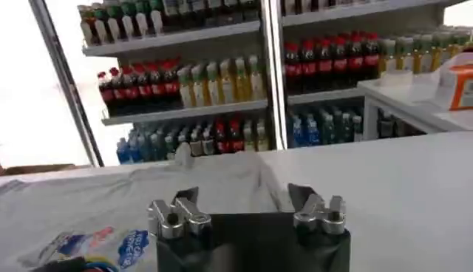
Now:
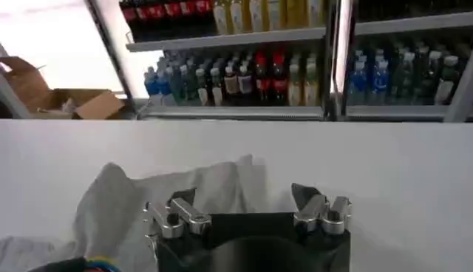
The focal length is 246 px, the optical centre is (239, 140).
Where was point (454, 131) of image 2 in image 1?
[330, 148]
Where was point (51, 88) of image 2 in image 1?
[4, 167]
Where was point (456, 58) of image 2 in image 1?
[360, 117]
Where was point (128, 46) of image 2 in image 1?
[103, 120]
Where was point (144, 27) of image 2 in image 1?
[120, 105]
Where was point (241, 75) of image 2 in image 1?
[204, 140]
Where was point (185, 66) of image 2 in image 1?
[155, 135]
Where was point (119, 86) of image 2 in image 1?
[86, 159]
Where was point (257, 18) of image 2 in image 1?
[215, 95]
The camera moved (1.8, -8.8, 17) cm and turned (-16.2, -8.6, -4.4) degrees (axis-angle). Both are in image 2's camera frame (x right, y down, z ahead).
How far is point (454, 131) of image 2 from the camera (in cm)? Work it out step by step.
Same point in image 1: (330, 148)
Lens distortion: small
Without the rotation = (330, 148) rotated by (16.2, 8.6, 4.4) degrees = (380, 84)
Parallax in x = 380 - 454 = -74 px
Pixels from centre = 380 - 239 = 141 px
Depth = (focal length · move right - pixels from centre · move ahead) / parallax = (246 · 1.8 - 141 · 17) / (-74) = (442.8 - 2397) / (-74) = -1954.2 / (-74) = 26.4 cm
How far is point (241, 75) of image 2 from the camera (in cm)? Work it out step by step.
Same point in image 1: (204, 140)
Lens distortion: small
Without the rotation = (204, 140) rotated by (16.2, 8.6, 4.4) degrees = (244, 67)
Parallax in y = 67 - 75 = -8 px, too small to triangulate
Estimated depth ≈ 109.0 cm
